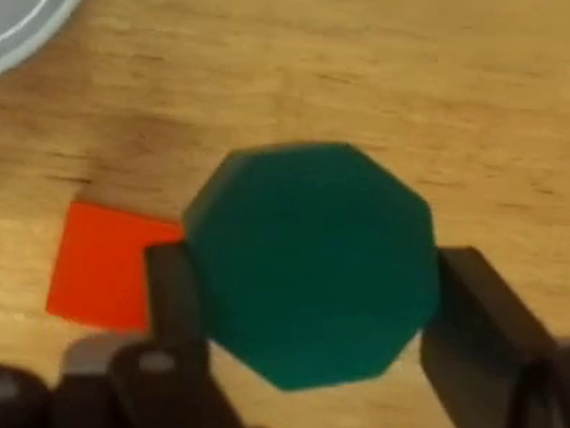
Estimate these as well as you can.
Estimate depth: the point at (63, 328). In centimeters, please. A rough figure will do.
~27 cm.
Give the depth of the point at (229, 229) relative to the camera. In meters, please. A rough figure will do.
~0.16 m.
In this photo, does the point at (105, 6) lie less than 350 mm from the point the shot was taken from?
Yes.
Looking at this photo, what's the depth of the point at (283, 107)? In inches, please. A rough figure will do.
~11 in.
